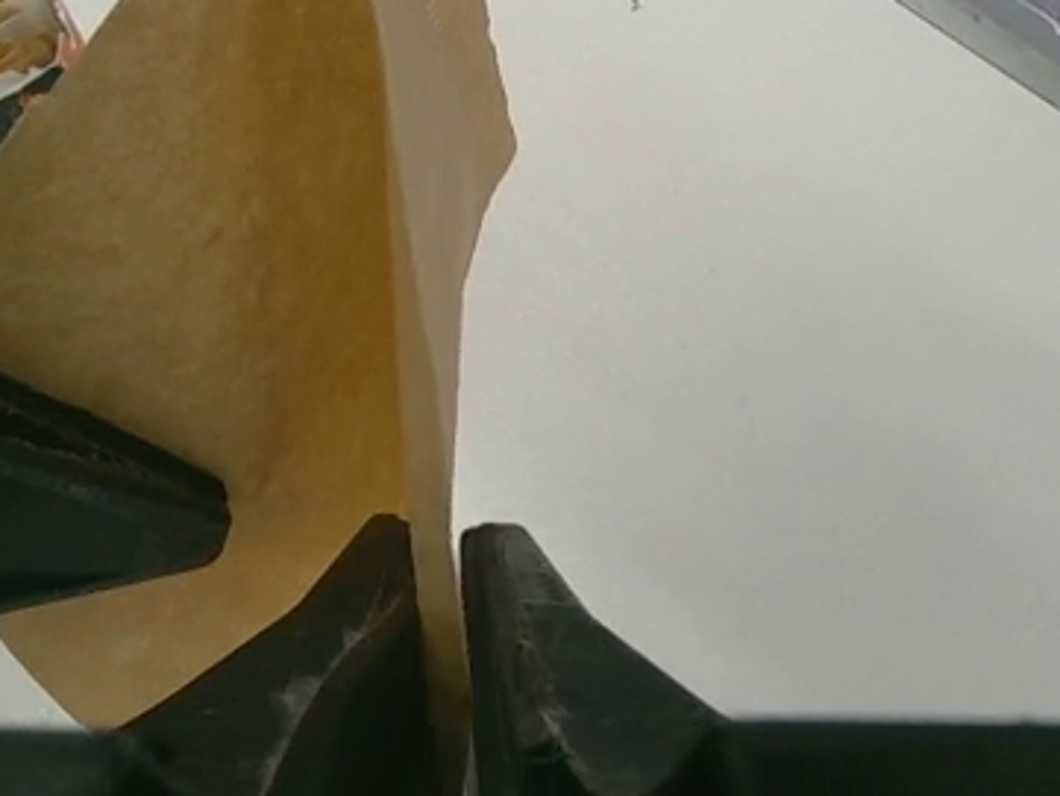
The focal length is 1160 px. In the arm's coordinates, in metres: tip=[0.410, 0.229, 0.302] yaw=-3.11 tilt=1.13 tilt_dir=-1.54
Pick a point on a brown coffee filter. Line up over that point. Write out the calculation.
Brown coffee filter: pixel (268, 192)
Spot straight below the gripper: (452, 638)
Gap right in the picture ≈ -0.019 m
Gap up in the picture ≈ 0.034 m
Picture right, in the arm's axes = (cos(yaw), sin(yaw)) = (cos(-3.11), sin(-3.11)) = (-1.000, -0.032)
Picture up, in the arm's axes = (-sin(yaw), cos(yaw)) = (0.032, -1.000)
Move = gap right × picture right + gap up × picture up = -0.019 × (-1.000, -0.032) + 0.034 × (0.032, -1.000) = (0.020, -0.033) m
New position = tip + move = (0.410, 0.229) + (0.020, -0.033) = (0.430, 0.196) m
Length of the move = √(0.020² + (-0.033)²) = 0.039 m
Lined up before moving (within 0.02 m)? 0.039 ≥ 0.02, so no
